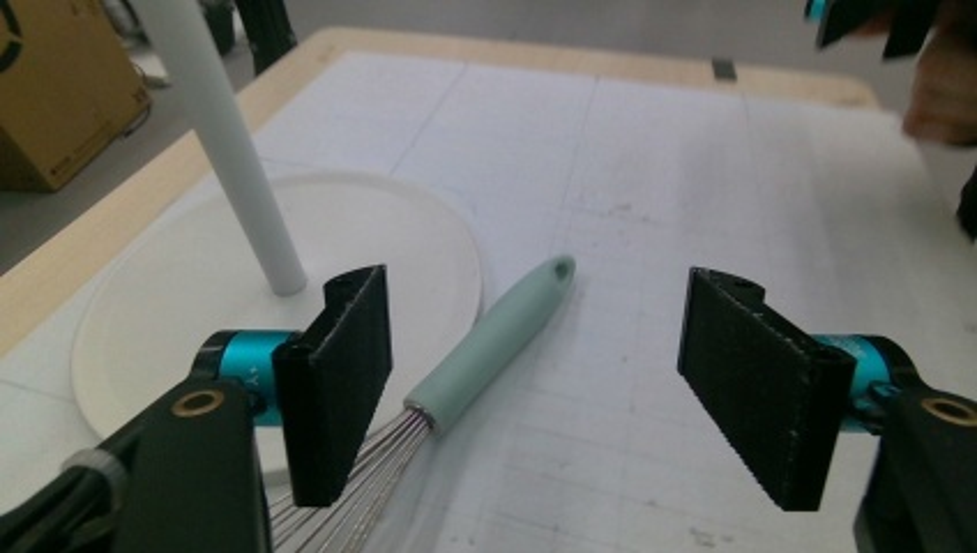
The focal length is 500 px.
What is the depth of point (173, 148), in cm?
41.9
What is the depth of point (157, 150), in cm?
150.5
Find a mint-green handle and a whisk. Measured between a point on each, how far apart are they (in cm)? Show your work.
Mint-green handle: at (508, 328), depth ~ 23.7 cm
Whisk: at (330, 528), depth ~ 19.5 cm
Offset in the image plane ~ 10.3 cm
Depth offset = 23.7 - 19.5 = 4.2 cm
Straight-line distance = sqrt(offset in the image plane**2 + depth offset**2) = sqrt(10.3**2 + 4.2**2) = 11.1 cm
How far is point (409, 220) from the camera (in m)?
0.31
